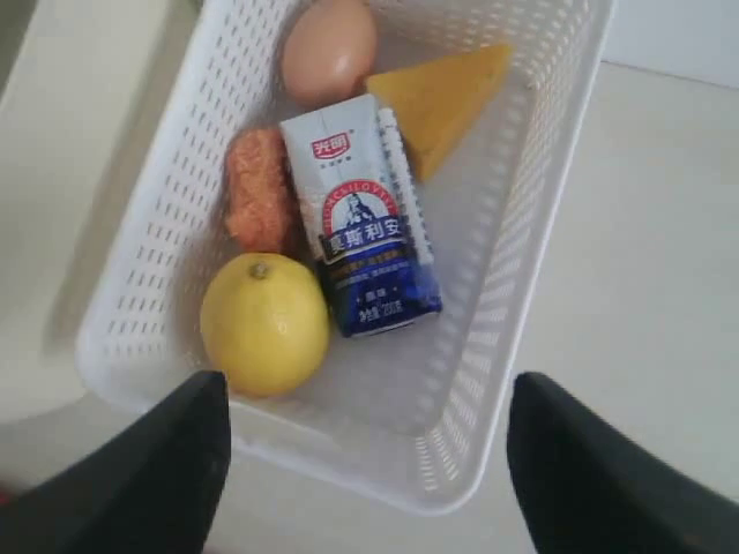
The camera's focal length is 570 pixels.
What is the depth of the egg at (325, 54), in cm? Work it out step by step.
True size ≈ 4.3 cm
Opposite edges: (283, 54), (375, 54)
Apparent size = 375 − 283 = 92 px
Distance from the camera = focal length × true size / apparent size = 570 × 4.3 / 92 = 26.6 cm
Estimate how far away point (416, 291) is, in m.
0.231
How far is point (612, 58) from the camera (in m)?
0.289
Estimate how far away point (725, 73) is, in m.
0.274
